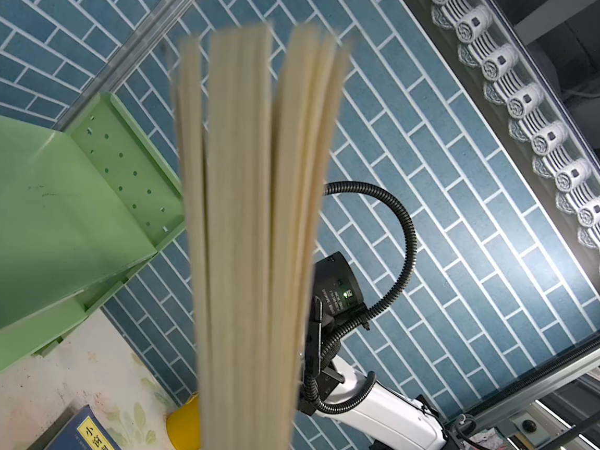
Measured from the camera, the point at column 121, row 447 is 51.4 centimetres away.
Behind the point at column 103, row 107, at a greater camera distance, sits the point at column 537, row 252, by 34.5 centimetres.
The camera sees the point at column 4, row 360 at a depth of 31.1 centimetres.
The point at column 375, row 154 is at a depth of 76.3 centimetres.
Looking through the camera, the point at column 174, row 179 is about 45.8 centimetres away.
